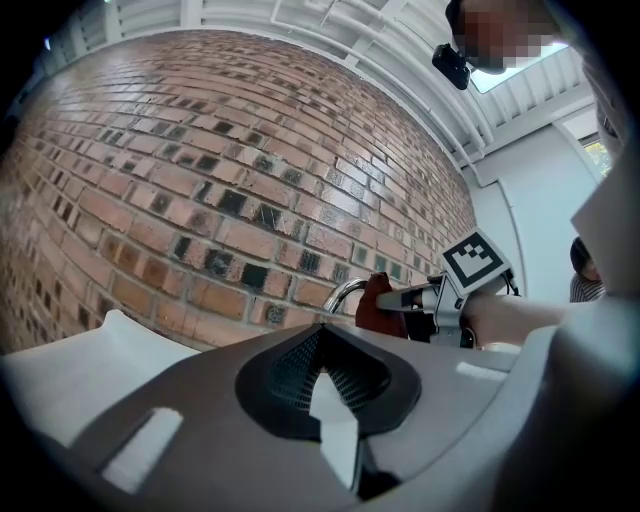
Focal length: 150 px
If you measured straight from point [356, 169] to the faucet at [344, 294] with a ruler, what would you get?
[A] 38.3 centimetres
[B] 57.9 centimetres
A
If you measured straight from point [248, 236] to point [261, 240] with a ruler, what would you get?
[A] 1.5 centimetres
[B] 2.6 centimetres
B
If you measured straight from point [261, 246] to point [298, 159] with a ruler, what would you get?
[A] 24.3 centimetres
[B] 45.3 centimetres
A
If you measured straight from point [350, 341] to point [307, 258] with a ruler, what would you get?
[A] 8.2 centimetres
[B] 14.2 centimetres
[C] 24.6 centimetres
C
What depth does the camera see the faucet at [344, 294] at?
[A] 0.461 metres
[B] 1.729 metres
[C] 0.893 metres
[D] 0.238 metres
D
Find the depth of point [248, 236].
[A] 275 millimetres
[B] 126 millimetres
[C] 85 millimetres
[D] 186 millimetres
A
